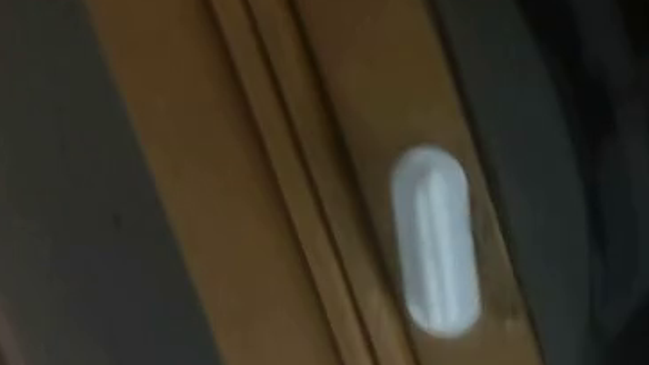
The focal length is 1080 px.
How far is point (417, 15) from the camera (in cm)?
21.2
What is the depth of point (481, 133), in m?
0.213
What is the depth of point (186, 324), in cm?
24.6
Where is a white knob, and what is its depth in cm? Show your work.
Pixel: (428, 183)
Opposite edges: (424, 146), (445, 337)
Apparent size = √((445 - 424)² + (337 - 146)²) = 192 px
Physical size ≈ 4.0 cm
Distance = focal length × physical size / apparent size = 1080 × 4.0 / 192 = 22.5 cm
